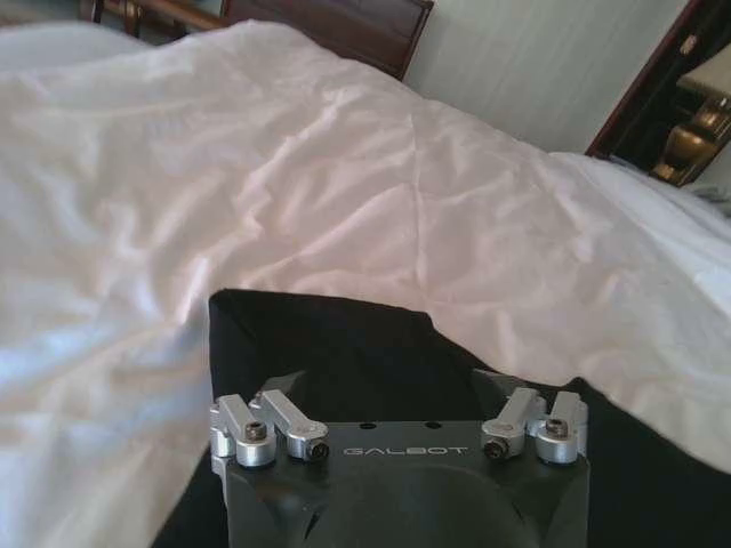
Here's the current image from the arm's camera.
Of point x=251, y=57 and point x=553, y=281, the one farther from the camera is point x=251, y=57.
By my estimate, point x=363, y=256 is 0.46m from the camera.
The z-distance from the camera to point x=383, y=365 is 0.33m.
The distance from point x=363, y=256 to point x=251, y=57 is 0.71m.
